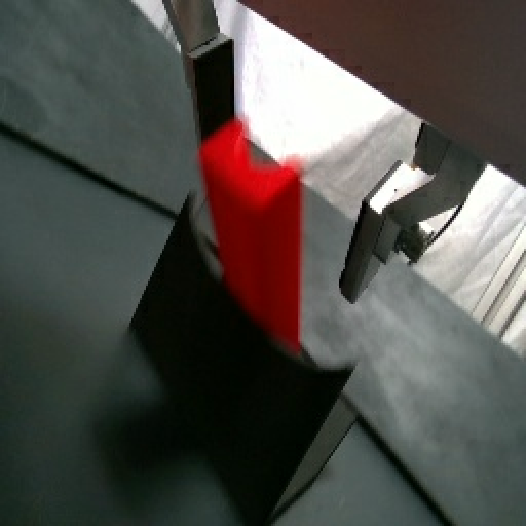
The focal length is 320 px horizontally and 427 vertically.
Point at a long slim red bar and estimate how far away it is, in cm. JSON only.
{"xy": [255, 210], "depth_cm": 11.3}
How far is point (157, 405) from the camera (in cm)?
16.5
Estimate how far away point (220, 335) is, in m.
0.167
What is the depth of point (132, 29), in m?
0.426
